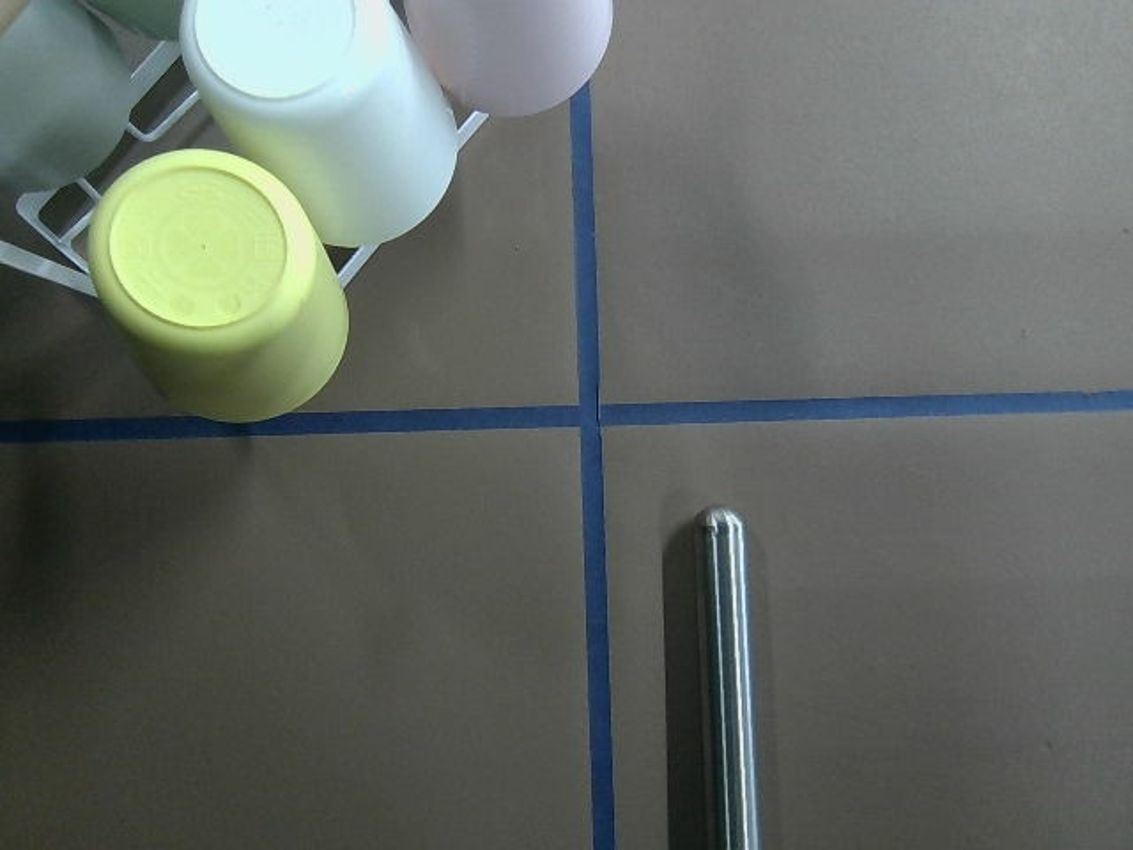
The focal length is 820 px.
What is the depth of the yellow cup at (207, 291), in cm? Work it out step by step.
True size ≈ 5.6 cm
Opposite edges: (126, 337), (313, 232)
Size in the image = √((313 - 126)² + (337 - 232)²) = 214 px
Depth = focal length × true size / size in the image = 820 × 5.6 / 214 = 21.5 cm
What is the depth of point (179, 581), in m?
0.37
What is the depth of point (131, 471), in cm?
36.7
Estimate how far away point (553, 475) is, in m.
0.38
